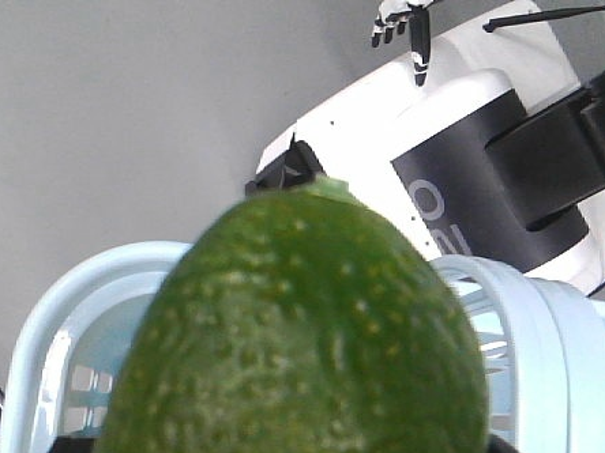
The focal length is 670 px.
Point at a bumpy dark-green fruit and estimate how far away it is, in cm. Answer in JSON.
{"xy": [289, 422], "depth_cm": 8.0}
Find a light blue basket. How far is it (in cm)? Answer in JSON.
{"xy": [45, 389], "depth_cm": 25.7}
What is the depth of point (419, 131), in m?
0.875
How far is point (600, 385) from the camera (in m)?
0.201
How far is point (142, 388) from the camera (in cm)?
8.8
